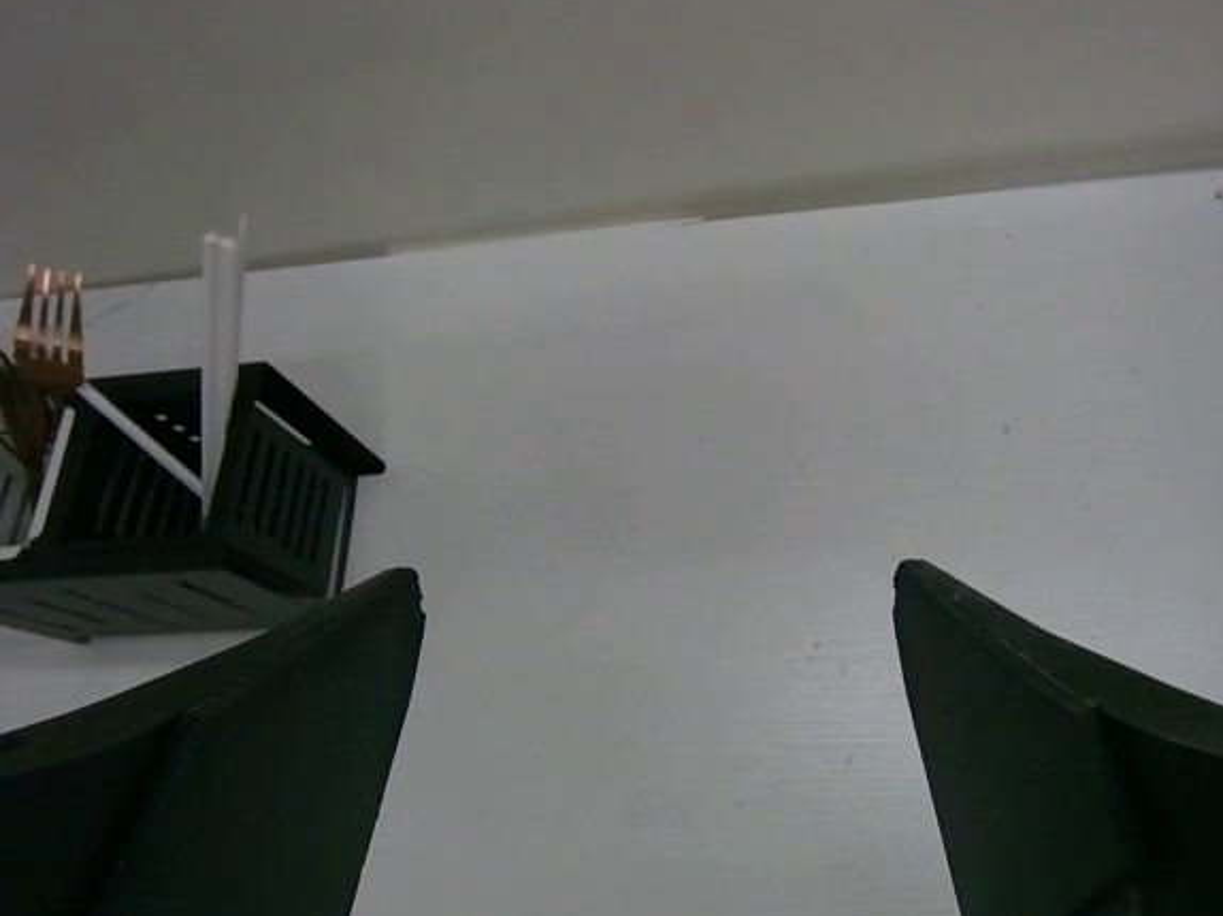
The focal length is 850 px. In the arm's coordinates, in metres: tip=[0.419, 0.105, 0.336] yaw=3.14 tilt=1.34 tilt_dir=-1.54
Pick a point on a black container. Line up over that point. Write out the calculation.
Black container: at (124, 559)
Going straight down, the gripper lands at: (770, 786)
Offset right in the picture: about -0.278 m
Offset up in the picture: about 0.088 m
Picture right, in the arm's axes = (cos(yaw), sin(yaw)) = (cos(3.14), sin(3.14)) = (-1.000, 0.002)
Picture up, in the arm's axes = (-sin(yaw), cos(yaw)) = (-0.002, -1.000)
Move = offset right * picture right + offset up * picture up = -0.278 * (-1.000, 0.002) + 0.088 * (-0.002, -1.000) = (0.278, -0.089) m
Goal = tip + move = (0.419, 0.105) + (0.278, -0.089) = (0.697, 0.016) m
Distance to move = sqrt(0.278^2 + (-0.089)^2) = 0.292 m
Lined up to begin with (within 0.02 m)? 0.292 >= 0.02, so no
